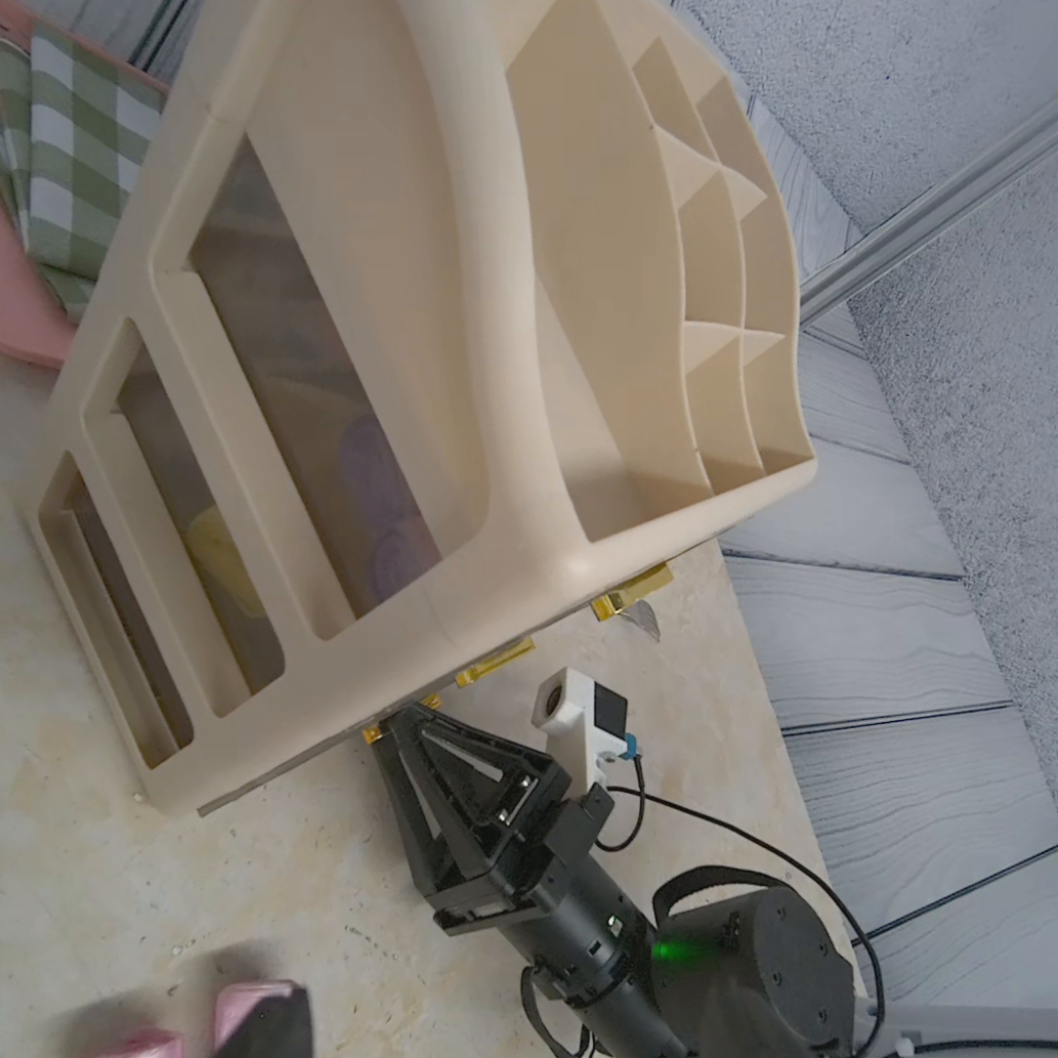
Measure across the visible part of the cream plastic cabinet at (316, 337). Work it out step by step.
Physical size ≈ 31.7 cm
Opposite edges: (24, 496), (744, 107)
Size in pixels = sqrt((744 - 24)^2 + (496 - 107)^2) = 818 px
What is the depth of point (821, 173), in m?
0.649
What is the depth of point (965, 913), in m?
0.702
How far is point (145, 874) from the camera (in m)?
0.296
